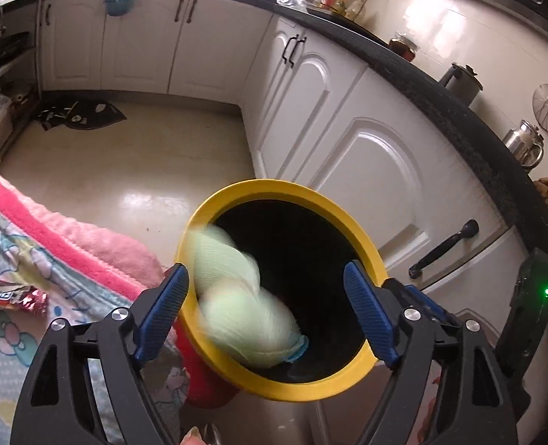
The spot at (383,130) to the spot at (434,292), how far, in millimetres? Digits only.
277
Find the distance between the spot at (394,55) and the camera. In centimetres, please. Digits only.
27
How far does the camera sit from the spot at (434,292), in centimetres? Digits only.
26
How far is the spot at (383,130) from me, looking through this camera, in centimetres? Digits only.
36
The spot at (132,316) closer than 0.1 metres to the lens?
yep
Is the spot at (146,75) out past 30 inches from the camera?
yep
